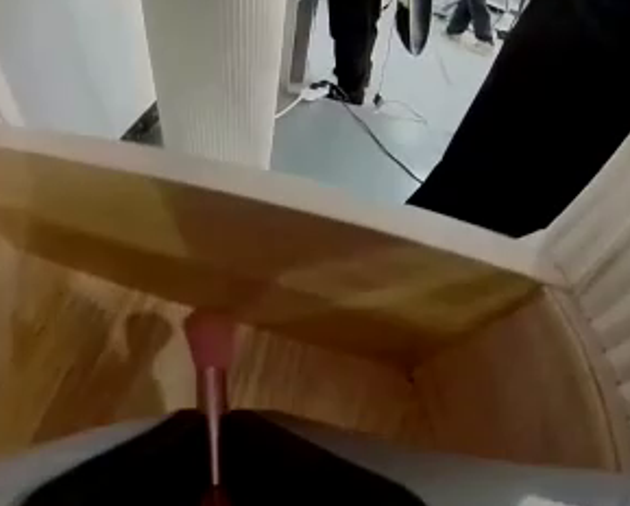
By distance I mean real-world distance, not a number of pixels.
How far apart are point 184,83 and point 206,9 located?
15.0 centimetres

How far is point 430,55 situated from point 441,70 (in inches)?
8.28

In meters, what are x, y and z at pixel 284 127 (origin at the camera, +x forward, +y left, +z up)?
(1.084, 0.090, 0.425)

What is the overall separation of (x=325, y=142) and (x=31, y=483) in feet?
3.69

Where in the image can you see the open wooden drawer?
(40, 332)

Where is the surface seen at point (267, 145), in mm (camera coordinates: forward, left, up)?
(778, 108, 263)

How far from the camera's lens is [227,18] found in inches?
18.92

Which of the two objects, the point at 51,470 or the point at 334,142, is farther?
the point at 334,142

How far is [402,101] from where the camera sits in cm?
177.7

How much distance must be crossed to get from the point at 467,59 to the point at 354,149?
2046mm

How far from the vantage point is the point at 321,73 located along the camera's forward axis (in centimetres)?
175.6

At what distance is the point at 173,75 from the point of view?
0.55 m

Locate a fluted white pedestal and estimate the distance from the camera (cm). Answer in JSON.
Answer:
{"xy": [210, 27], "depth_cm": 48.1}

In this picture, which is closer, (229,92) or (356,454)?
(356,454)

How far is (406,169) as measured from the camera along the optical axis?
111.0cm

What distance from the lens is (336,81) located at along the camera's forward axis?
1725 mm

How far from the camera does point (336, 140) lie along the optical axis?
1105 mm

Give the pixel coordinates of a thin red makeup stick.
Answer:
(210, 354)

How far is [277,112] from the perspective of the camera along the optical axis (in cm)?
112.4

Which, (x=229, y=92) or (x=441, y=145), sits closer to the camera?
(x=229, y=92)
